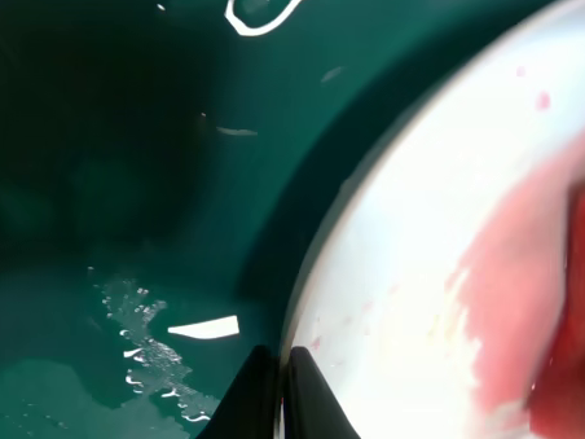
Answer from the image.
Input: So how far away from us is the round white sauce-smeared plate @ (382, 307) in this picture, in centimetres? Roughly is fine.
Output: That's 11 centimetres.
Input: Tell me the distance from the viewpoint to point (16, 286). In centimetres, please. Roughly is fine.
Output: I'd estimate 9 centimetres.
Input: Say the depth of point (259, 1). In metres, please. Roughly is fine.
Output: That's 0.08 metres.
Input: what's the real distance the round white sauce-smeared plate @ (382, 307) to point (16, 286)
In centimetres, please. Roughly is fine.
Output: They're about 9 centimetres apart.
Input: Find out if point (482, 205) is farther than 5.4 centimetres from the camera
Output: yes
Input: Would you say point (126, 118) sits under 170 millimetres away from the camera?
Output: yes
